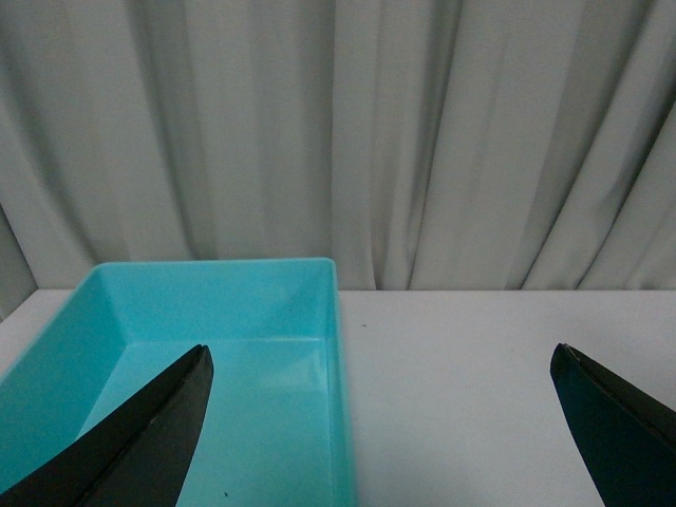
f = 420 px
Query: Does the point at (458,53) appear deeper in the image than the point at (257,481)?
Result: yes
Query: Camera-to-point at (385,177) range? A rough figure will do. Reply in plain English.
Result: The point at (385,177) sits about 47cm away.
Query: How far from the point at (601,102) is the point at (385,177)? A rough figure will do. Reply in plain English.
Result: Estimated: 24cm.
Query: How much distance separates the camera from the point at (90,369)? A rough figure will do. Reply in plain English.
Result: It's about 40cm away.
